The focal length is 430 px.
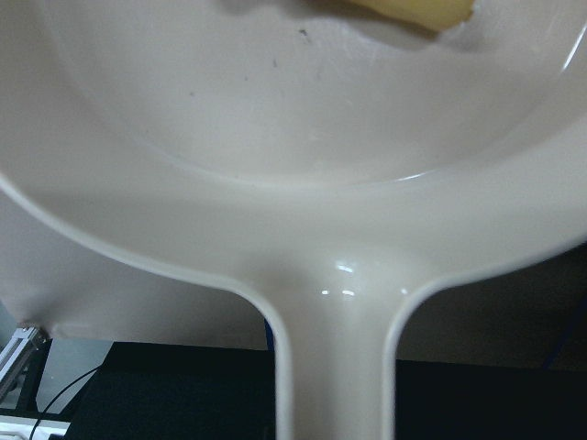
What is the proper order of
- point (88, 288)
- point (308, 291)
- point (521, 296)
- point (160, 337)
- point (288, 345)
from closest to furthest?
point (288, 345) < point (308, 291) < point (521, 296) < point (88, 288) < point (160, 337)

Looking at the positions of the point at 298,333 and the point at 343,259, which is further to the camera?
the point at 343,259

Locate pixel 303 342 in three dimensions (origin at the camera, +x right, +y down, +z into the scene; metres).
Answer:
(0.003, 0.045, 0.159)

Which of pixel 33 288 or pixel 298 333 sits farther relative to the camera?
pixel 33 288

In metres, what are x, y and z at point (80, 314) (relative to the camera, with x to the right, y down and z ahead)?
(-0.309, 0.134, 0.616)

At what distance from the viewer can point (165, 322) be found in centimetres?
60.8

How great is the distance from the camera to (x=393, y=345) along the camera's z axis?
15.9cm

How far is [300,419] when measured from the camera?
0.494 ft

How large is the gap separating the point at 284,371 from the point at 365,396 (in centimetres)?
3.7

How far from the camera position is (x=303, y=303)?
0.556ft

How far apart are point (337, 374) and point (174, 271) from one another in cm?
7.7

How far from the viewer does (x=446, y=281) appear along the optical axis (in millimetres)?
160

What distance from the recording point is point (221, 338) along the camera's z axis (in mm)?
618

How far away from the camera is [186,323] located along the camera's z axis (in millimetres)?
606

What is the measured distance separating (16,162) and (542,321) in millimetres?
584

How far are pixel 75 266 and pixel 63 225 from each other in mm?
457

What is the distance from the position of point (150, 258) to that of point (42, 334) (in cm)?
60.2

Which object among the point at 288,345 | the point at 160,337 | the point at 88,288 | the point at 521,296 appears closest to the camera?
the point at 288,345

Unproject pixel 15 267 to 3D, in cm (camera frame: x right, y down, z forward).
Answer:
(-37.8, 6.1, 57.7)

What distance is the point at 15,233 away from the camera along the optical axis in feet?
1.775

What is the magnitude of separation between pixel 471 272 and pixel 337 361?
61mm

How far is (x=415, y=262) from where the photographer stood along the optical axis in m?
0.175
